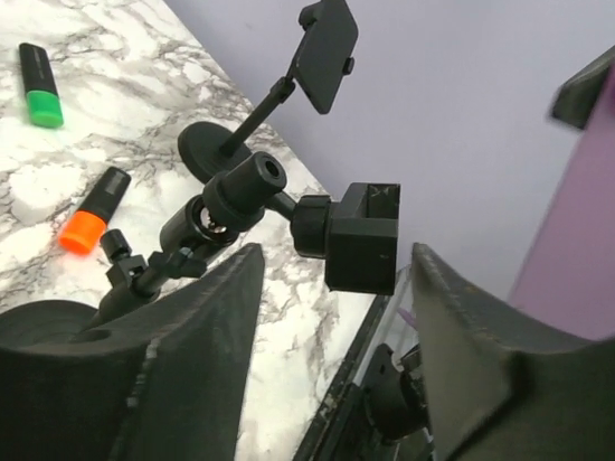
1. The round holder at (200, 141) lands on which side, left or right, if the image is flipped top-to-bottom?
left
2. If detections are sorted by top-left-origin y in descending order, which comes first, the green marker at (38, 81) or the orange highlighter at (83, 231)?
the orange highlighter
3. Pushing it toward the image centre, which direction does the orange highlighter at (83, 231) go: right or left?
right
